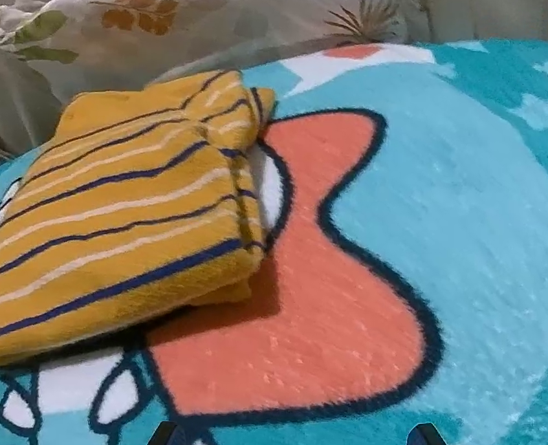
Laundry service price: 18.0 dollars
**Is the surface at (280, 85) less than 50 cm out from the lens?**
yes

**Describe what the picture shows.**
A folded yellow striped cloth lies on a turquoise blanket with an orange cartoon design, with a sheer patterned curtain or fabric behind.

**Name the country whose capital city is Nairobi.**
Nairobi is the capital of Kenya.

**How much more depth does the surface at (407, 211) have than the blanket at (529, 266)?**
Something like 4.7 cm.

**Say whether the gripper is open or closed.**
It is open.

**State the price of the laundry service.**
18.0 dollars

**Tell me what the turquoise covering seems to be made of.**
It seems to be made of a soft, fuzzy fleece-like fabric.

